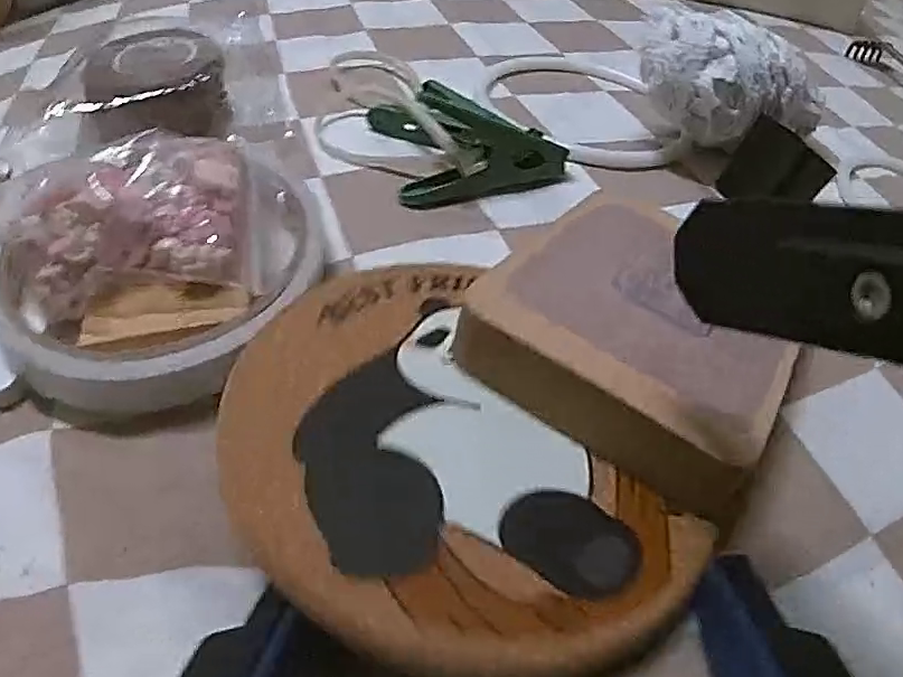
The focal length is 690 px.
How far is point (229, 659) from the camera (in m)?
0.085
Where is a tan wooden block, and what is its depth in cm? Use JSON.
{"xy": [605, 397], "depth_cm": 11.9}
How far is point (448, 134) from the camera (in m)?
0.187
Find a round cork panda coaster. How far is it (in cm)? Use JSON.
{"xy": [404, 476], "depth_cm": 11.4}
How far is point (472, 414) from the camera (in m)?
0.125
